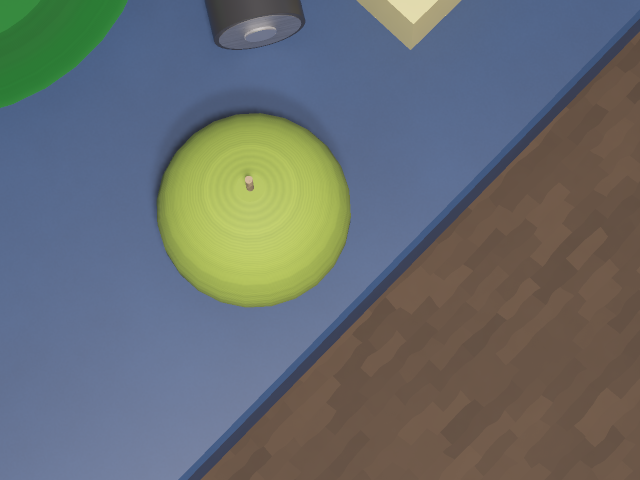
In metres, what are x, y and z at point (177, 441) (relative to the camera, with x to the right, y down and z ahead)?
(-0.049, 0.069, 0.674)

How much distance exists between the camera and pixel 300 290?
651 mm

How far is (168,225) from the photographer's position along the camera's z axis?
64.6 centimetres

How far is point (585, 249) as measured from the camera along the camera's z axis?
161.0cm

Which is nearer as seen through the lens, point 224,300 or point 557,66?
point 224,300

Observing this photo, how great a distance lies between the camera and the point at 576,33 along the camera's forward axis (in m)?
0.707

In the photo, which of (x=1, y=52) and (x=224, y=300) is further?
(x=1, y=52)

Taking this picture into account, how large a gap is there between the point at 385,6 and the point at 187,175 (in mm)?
102

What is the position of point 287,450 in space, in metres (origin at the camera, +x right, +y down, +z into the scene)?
(-0.026, 0.168, 1.574)

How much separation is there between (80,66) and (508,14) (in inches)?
6.10

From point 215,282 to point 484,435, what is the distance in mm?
958

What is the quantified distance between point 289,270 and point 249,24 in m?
0.095

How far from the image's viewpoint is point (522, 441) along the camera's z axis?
157.4cm

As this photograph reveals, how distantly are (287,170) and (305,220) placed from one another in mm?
17

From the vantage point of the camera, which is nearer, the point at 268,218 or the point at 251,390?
the point at 268,218

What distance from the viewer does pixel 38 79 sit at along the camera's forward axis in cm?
68.3

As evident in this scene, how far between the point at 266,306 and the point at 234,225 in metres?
0.039

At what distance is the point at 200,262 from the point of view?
0.640m

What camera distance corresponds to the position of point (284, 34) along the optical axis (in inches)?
27.51

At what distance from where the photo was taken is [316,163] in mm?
643

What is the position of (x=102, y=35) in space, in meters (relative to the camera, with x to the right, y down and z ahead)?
(-0.076, -0.071, 0.686)
